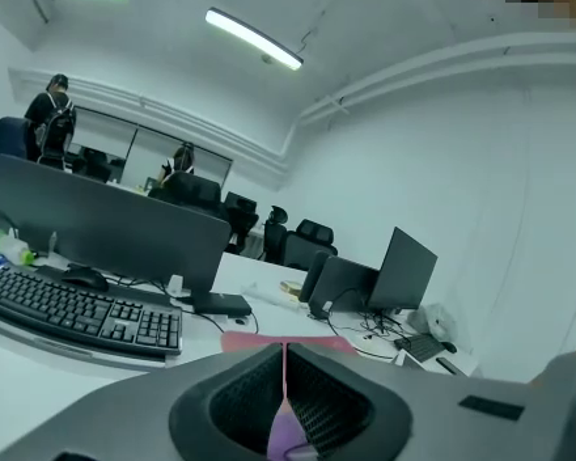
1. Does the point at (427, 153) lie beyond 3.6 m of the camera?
No
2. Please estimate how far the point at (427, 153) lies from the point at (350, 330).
I'd say 1.74 m.
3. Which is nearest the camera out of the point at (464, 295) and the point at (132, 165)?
That's the point at (464, 295).
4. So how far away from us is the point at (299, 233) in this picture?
It's 1.84 m away.
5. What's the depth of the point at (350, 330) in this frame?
0.73 m or so.
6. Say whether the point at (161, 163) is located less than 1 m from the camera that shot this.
No
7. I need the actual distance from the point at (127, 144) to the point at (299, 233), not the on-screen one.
They're about 3.28 m apart.
